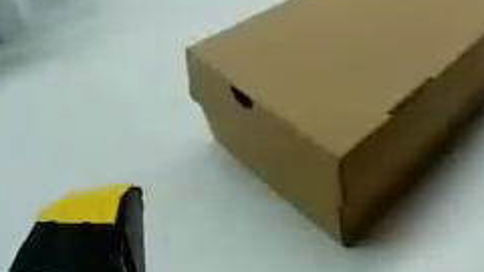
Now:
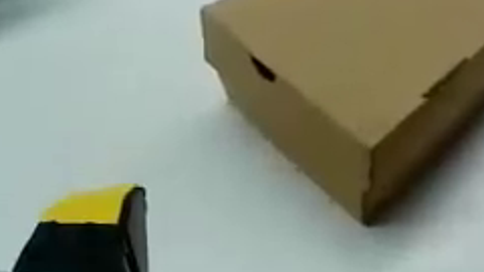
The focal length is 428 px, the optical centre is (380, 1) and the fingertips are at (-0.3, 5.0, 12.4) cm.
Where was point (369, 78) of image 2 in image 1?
[339, 100]
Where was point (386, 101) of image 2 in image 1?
[354, 119]
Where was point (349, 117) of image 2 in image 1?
[320, 133]
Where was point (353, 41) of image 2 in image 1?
[325, 70]
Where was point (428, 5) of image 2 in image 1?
[396, 36]
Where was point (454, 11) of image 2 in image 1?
[420, 39]
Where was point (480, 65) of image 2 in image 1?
[450, 88]
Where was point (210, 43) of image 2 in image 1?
[194, 79]
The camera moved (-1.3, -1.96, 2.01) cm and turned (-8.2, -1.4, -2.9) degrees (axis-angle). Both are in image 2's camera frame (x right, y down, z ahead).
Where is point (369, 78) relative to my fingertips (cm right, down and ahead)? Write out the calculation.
Match in image 1: (339, 100)
Lens distortion: small
Without the rotation = (339, 100) rotated by (8.2, 1.4, 2.9) degrees = (347, 35)
Shift in y = 35 - 78 = -43 px
Pixels from centre = 35 - 1 = 34 px
Depth = (focal length · move down - pixels from centre · move ahead) / shift = (428 · (-1.96) - 34 · 2.01) / (-43) = (-838.88 - 68.34) / (-43) = -907.22 / (-43) = 21.1 cm
Right of the camera = (x - centre x) · depth / focal length = (369 - 380) · 21.1 / 428 = -0.5 cm
Down from the camera = (y - centre y) · depth / focal length = (78 - 1) · 21.1 / 428 = 3.8 cm
From the fingertips = (right, down, depth) - fingertips = (-0.5, 3.8, 21.1) - (-0.3, 5.0, 12.4) = (-0.2, -1.2, 8.7) cm
Between the fingers? no
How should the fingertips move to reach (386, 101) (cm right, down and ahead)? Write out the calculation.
Match in image 1: (354, 119)
Lens distortion: small
Without the rotation = (354, 119) rotated by (8.2, 1.4, 2.9) degrees = (361, 54)
Shift in y = 54 - 101 = -47 px
Pixels from centre = 54 - 1 = 53 px
Depth = (focal length · move down - pixels from centre · move ahead) / shift = (428 · (-1.96) - 53 · 2.01) / (-47) = (-838.88 - 106.53) / (-47) = -945.41 / (-47) = 20.1 cm
Right of the camera = (x - centre x) · depth / focal length = (386 - 380) · 20.1 / 428 = 0.3 cm
Down from the camera = (y - centre y) · depth / focal length = (101 - 1) · 20.1 / 428 = 4.7 cm
From the fingertips = (right, down, depth) - fingertips = (0.3, 4.7, 20.1) - (-0.3, 5.0, 12.4) = (0.6, -0.3, 7.7) cm
Between the fingers? no
